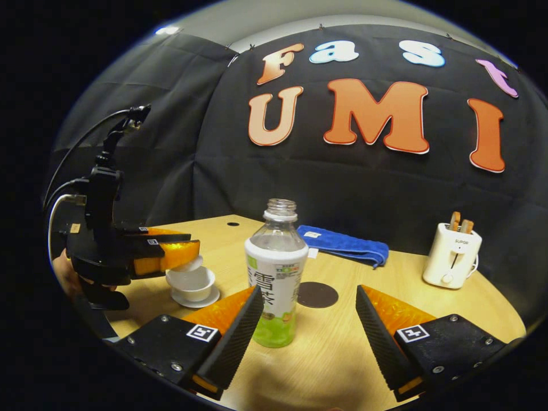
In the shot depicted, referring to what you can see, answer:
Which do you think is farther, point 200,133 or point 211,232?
point 200,133

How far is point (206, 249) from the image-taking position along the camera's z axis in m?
0.484

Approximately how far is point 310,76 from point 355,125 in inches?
13.32

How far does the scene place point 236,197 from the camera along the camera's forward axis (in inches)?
34.79

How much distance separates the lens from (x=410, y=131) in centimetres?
38.3

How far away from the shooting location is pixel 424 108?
0.333 metres

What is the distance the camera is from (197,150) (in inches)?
41.34

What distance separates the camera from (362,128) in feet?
1.569

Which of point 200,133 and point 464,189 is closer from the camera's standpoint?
point 464,189

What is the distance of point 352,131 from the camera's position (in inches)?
19.86

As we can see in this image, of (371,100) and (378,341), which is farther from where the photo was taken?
(371,100)

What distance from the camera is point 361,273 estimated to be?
379 mm

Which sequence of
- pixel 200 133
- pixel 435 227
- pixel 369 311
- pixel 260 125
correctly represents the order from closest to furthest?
1. pixel 369 311
2. pixel 435 227
3. pixel 260 125
4. pixel 200 133

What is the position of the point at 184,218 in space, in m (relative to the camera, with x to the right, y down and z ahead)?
(-0.532, 0.084, 0.994)

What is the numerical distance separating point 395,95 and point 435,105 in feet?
0.452

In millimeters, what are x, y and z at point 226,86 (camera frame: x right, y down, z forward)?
(-336, -820, 883)

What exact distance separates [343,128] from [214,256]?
0.577 meters

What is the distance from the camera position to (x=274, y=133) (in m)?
0.699

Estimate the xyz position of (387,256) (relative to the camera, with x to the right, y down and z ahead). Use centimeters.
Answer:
(30.1, 15.7, 41.1)

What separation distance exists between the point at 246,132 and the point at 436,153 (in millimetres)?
770

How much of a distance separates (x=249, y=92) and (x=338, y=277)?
97.4 centimetres

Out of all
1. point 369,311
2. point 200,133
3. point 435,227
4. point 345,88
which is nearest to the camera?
point 369,311

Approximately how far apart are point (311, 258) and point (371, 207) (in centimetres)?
26.3
